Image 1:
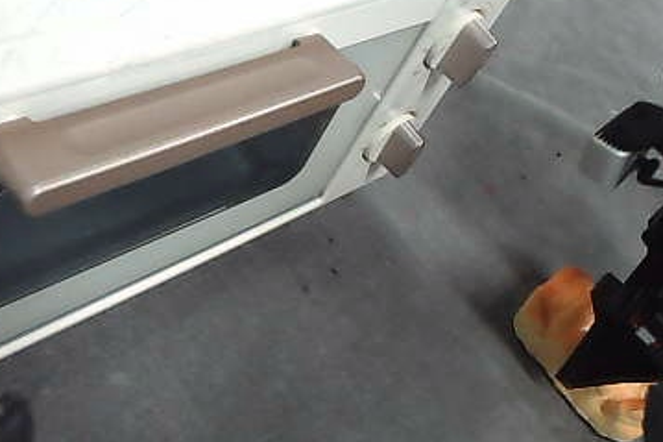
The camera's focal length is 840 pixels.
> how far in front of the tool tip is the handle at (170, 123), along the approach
Roughly 5.7 inches.
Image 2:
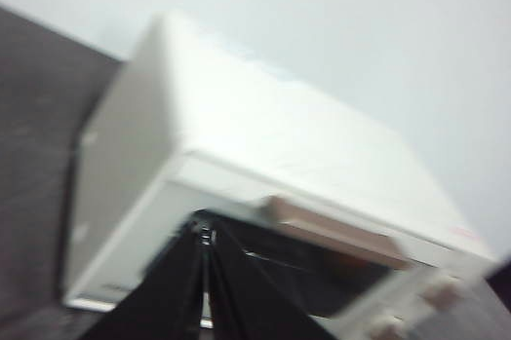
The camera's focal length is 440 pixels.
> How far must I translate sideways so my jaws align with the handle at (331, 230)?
From here, 3.4 inches right.
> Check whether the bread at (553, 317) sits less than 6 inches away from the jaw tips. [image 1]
no
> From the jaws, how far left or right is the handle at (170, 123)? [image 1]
Roughly 2.1 inches left.
